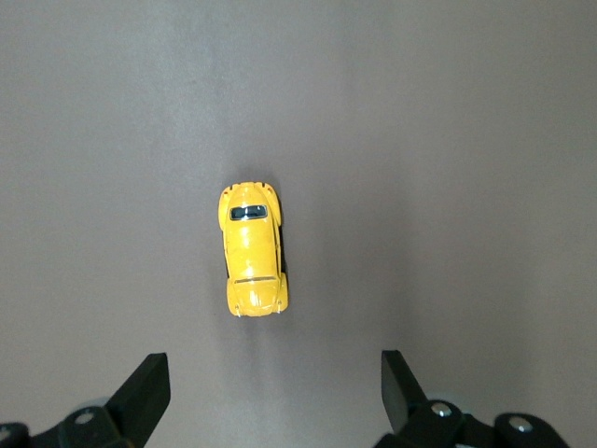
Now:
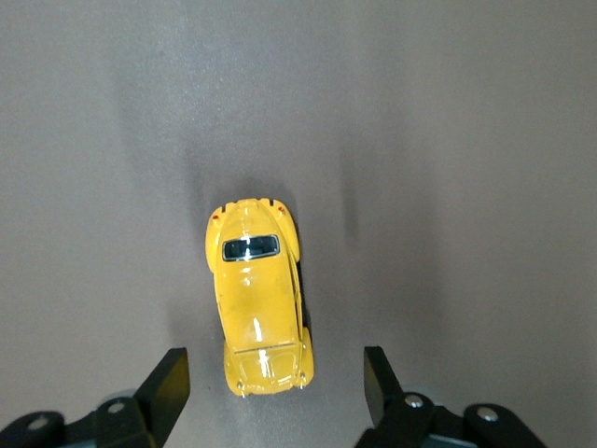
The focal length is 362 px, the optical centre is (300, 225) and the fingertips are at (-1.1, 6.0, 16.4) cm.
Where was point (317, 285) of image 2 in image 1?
[293, 243]
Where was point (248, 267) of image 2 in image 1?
[246, 225]
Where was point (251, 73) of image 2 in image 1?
[253, 97]
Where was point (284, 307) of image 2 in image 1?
[268, 252]
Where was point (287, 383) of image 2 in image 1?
[268, 309]
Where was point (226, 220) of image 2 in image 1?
[232, 195]
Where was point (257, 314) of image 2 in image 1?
[250, 256]
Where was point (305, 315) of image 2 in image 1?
[283, 262]
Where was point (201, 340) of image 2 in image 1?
[210, 275]
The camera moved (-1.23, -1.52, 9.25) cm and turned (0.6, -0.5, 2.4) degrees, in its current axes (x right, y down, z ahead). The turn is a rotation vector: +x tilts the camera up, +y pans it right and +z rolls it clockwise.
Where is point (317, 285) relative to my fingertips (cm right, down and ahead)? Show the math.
Match in image 1: (293, 243)
Lens distortion: small
Without the rotation = (293, 243) rotated by (-0.6, 0.5, -2.4) degrees = (297, 247)
Disparity in y = 247 - 285 = -38 px
Pixels from centre = 247 - 225 = 22 px
Depth = (focal length * move down - pixels from centre * move ahead) / disparity = (362 * (-1.52) - 22 * 9.25) / (-38) = (-550.24 - 203.5) / (-38) = -753.74 / (-38) = 19.8 cm
Right of the camera = (x - centre x) * depth / focal length = (317 - 300) * 19.8 / 362 = 0.9 cm
Down from the camera = (y - centre y) * depth / focal length = (285 - 225) * 19.8 / 362 = 3.3 cm
Offset = (right, down, depth) - fingertips = (0.9, 3.3, 19.8) - (-1.1, 6.0, 16.4) = (2.0, -2.7, 3.4) cm
Between the fingers? no
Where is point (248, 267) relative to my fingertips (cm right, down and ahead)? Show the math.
Match in image 1: (246, 225)
Lens distortion: small
Without the rotation = (246, 225) rotated by (-0.6, 0.5, -2.4) degrees = (249, 231)
Disparity in y = 231 - 267 = -36 px
Pixels from centre = 231 - 225 = 6 px
Depth = (focal length * move down - pixels from centre * move ahead) / disparity = (362 * (-1.52) - 6 * 9.25) / (-36) = (-550.24 - 55.5) / (-36) = -605.74 / (-36) = 16.8 cm
Right of the camera = (x - centre x) * depth / focal length = (248 - 300) * 16.8 / 362 = -2.4 cm
Down from the camera = (y - centre y) * depth / focal length = (267 - 225) * 16.8 / 362 = 1.9 cm
Offset = (right, down, depth) - fingertips = (-2.4, 1.9, 16.8) - (-1.1, 6.0, 16.4) = (-1.3, -4.1, 0.4) cm
Between the fingers? no
